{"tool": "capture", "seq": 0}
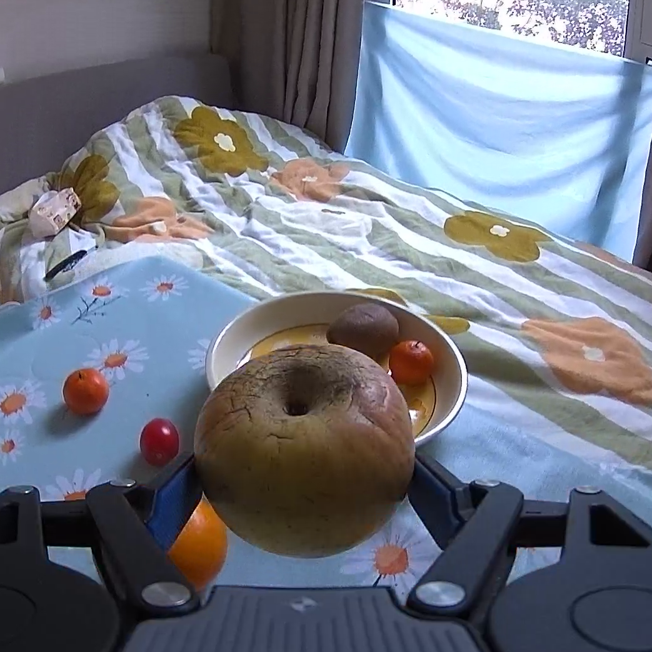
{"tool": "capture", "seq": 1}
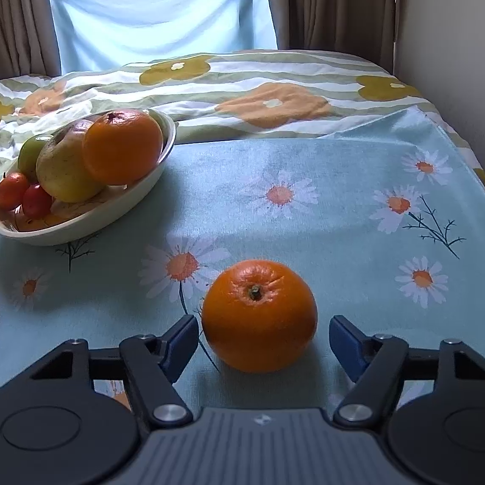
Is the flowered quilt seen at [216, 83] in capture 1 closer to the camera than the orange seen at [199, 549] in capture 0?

no

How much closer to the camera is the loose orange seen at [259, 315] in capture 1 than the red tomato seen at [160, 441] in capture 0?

177 mm

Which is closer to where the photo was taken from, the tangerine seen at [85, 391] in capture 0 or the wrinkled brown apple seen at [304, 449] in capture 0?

the wrinkled brown apple

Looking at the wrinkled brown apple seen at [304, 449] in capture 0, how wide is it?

58 mm

